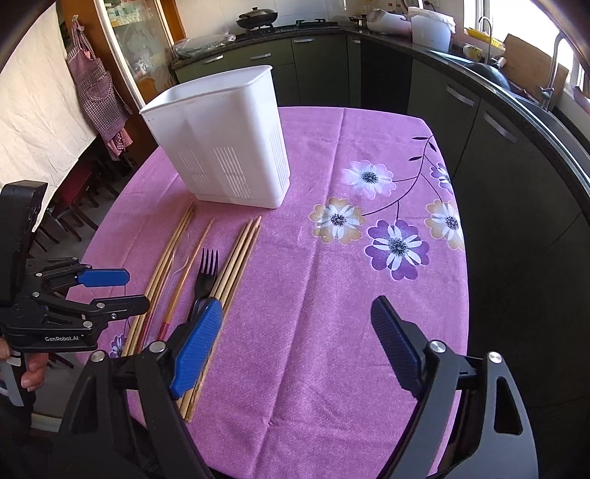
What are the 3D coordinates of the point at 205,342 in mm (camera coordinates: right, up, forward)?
(-38, -43, 87)

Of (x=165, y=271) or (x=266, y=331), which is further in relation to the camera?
(x=165, y=271)

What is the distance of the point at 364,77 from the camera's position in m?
1.113

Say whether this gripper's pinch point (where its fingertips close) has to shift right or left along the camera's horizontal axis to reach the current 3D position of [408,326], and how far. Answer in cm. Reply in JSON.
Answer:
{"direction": "right", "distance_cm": 4.6}

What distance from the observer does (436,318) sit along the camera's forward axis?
17.6 cm

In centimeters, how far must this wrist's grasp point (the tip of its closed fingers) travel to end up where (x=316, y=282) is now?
8.9

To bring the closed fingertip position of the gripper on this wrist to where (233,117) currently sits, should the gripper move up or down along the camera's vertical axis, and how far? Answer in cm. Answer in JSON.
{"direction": "up", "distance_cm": 14.0}

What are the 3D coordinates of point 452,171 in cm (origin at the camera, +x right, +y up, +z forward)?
(55.7, 25.0, 62.5)

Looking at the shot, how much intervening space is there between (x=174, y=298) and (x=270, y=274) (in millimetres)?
115

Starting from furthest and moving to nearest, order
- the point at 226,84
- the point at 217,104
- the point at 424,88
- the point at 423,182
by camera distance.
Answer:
the point at 424,88
the point at 423,182
the point at 226,84
the point at 217,104

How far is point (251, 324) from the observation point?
203 millimetres

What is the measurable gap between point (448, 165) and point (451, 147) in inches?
2.88

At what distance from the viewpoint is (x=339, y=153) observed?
0.315m

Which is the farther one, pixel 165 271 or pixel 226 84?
pixel 165 271

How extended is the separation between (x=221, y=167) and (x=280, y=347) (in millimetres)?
190

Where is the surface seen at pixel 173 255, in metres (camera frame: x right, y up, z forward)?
(-0.150, -0.016, 0.258)

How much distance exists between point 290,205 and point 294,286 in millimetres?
104

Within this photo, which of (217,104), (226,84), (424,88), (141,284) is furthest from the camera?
(424,88)

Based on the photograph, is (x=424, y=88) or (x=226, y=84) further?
(x=424, y=88)

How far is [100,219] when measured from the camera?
151.8cm

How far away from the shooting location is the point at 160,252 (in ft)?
0.873

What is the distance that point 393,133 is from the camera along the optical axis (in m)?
0.332

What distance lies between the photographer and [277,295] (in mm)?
215

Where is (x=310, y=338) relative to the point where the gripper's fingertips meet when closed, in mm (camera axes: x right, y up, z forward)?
(14, -47, 59)

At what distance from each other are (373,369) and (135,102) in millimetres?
1451

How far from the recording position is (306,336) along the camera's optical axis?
190 millimetres

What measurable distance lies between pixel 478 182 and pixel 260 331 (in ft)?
2.329
